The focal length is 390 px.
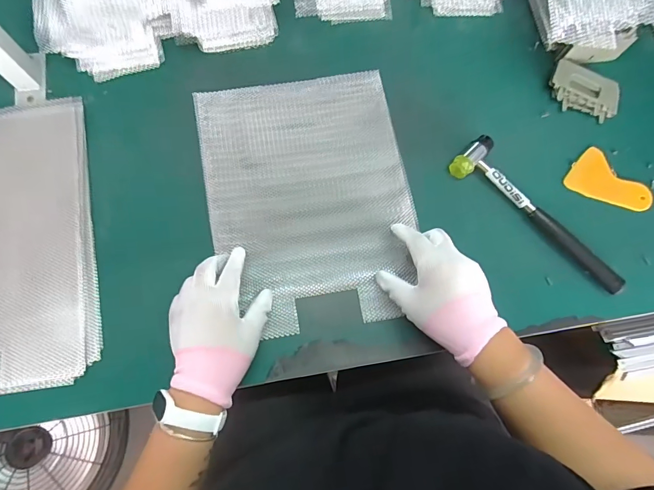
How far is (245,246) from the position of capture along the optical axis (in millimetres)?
468

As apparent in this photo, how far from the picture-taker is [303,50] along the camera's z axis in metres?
0.557

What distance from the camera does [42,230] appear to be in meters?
0.439

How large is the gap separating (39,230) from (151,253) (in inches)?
5.02

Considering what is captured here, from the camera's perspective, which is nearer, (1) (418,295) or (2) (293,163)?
(1) (418,295)

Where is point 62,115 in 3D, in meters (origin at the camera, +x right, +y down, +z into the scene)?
(-0.340, -0.166, 0.480)

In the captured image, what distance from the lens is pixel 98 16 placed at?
45.2 cm

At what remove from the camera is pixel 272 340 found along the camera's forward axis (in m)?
0.449

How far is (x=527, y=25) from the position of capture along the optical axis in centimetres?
56.9

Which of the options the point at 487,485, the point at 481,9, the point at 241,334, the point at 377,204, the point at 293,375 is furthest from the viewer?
the point at 481,9

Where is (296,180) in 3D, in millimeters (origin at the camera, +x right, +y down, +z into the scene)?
(-41, -84, 505)

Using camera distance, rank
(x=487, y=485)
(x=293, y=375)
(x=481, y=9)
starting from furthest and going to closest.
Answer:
(x=481, y=9)
(x=293, y=375)
(x=487, y=485)

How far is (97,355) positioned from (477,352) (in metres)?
0.410

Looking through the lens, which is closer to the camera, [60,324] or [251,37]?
[60,324]

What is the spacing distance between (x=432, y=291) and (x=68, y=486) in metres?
0.912

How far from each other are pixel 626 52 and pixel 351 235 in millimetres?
459

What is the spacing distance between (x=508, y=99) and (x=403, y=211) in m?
0.240

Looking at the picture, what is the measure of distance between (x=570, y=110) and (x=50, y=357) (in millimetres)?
711

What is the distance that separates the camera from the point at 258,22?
19.74 inches

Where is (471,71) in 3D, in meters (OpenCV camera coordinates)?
(0.206, -0.249, 0.570)

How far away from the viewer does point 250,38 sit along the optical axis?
0.516 m

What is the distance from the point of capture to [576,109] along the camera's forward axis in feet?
1.754

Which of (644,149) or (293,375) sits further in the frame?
(644,149)
